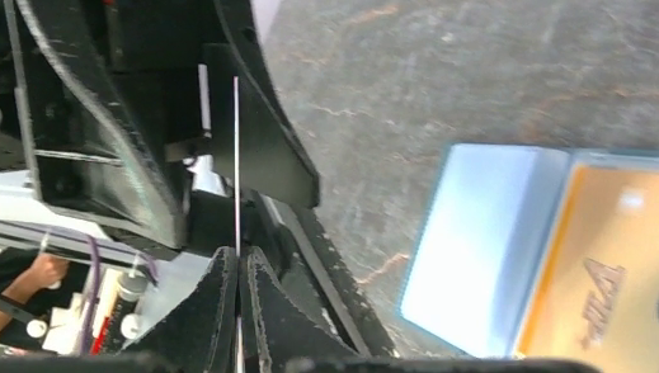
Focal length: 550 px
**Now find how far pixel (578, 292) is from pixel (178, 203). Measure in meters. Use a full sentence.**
The Euclidean distance from pixel (178, 203) to pixel (578, 292) measures 0.156 metres.

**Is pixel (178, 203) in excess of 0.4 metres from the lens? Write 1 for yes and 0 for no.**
0

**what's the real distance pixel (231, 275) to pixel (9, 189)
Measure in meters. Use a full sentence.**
The Euclidean distance from pixel (231, 275) to pixel (9, 189) measures 0.438 metres.

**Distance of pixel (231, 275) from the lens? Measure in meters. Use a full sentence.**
The image puts pixel (231, 275) at a depth of 0.115 metres.

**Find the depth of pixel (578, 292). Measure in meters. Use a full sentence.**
The distance from the camera to pixel (578, 292) is 0.224 metres.

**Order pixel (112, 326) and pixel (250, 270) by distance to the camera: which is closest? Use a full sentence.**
Depth-wise, of pixel (112, 326) and pixel (250, 270), the nearer is pixel (250, 270).

